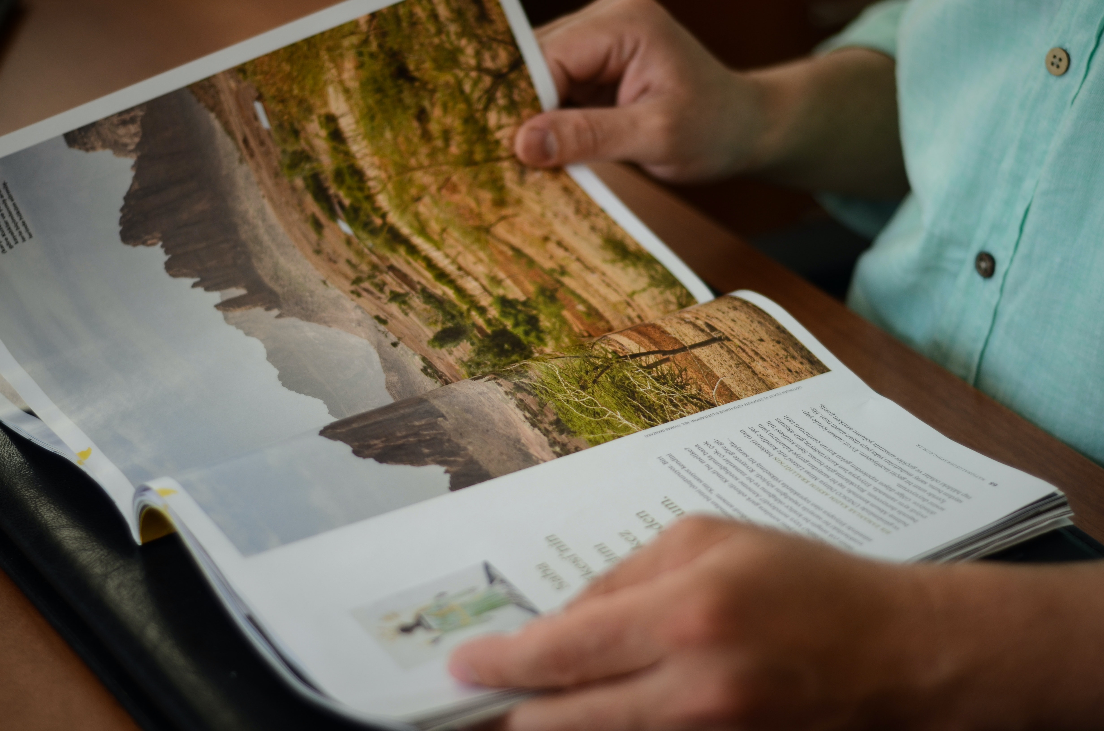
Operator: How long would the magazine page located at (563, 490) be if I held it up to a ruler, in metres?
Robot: 0.260
